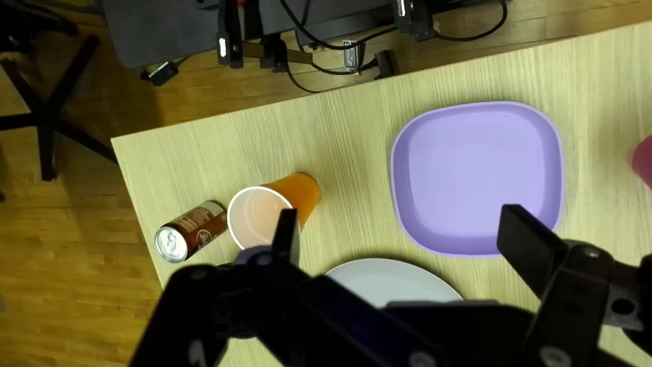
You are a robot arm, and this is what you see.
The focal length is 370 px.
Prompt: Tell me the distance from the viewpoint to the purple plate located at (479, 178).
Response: Depth: 45.2 centimeters.

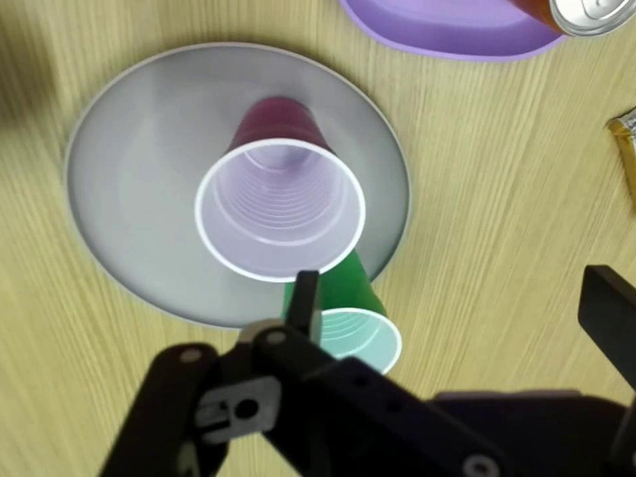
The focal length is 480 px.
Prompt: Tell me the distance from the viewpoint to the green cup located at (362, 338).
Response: Depth: 38.9 centimeters.

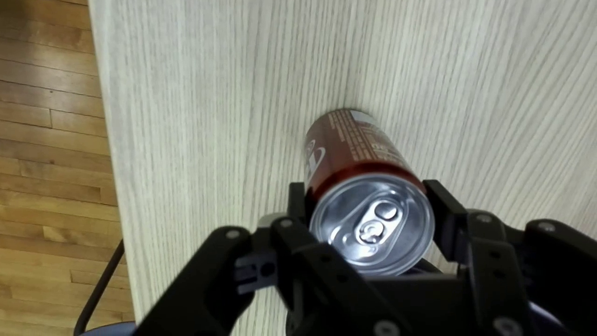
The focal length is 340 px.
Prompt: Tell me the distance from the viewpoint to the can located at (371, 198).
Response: Depth: 14.4 centimeters.

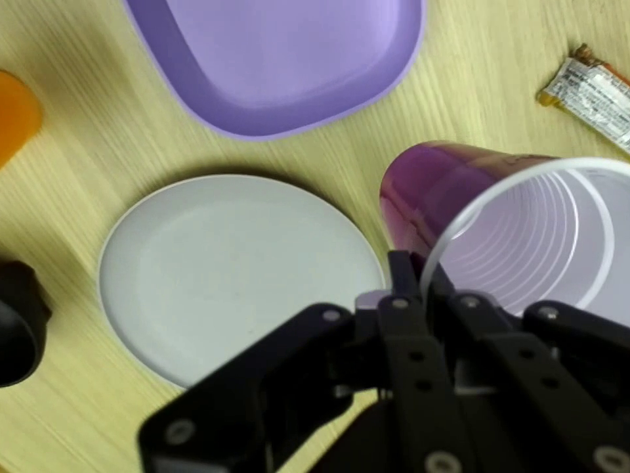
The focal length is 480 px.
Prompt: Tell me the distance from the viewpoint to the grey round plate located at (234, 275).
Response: Depth: 44.8 centimeters.

